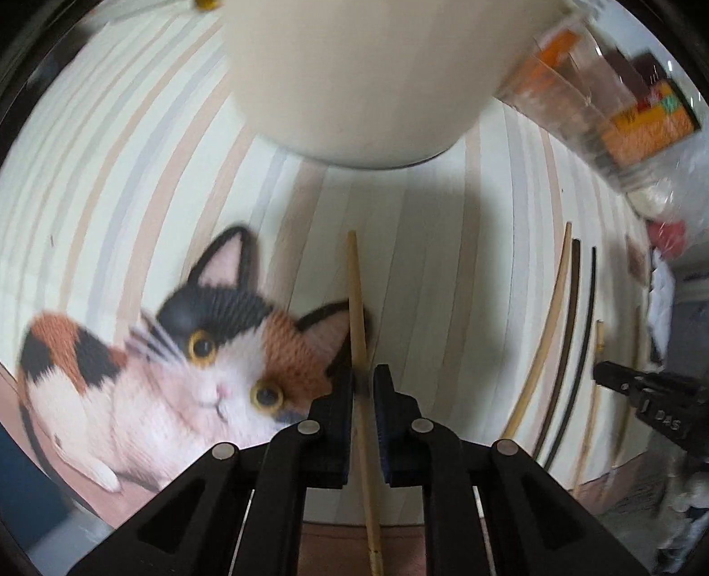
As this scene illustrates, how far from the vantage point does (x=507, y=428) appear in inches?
5.37

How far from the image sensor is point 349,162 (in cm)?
13.5

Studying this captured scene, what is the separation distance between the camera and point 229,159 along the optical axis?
0.129 m

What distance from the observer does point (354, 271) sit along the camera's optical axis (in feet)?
0.436

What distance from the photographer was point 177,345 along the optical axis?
0.371 ft

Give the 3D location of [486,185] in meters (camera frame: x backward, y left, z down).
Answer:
(-0.155, -0.085, -0.067)

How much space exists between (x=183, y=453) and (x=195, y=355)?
0.185 feet

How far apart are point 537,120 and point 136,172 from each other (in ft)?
1.043

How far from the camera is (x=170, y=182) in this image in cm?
12.2

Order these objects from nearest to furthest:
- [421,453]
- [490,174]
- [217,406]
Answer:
[421,453], [217,406], [490,174]

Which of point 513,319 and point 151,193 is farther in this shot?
point 513,319

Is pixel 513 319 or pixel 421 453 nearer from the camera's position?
pixel 421 453

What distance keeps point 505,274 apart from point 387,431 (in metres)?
0.122

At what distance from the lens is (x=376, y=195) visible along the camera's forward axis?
14.0cm

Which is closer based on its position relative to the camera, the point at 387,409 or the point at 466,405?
the point at 387,409

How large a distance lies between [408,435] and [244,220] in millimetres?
118

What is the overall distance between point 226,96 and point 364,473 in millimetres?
236

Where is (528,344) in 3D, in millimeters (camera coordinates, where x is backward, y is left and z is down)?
(-146, -109, 34)

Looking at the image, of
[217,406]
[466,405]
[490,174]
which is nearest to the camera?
[217,406]

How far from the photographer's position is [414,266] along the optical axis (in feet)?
0.454

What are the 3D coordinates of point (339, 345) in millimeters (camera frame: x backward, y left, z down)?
(-127, 7, 27)

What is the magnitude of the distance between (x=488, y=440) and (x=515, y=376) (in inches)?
1.69

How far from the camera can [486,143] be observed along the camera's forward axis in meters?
0.161
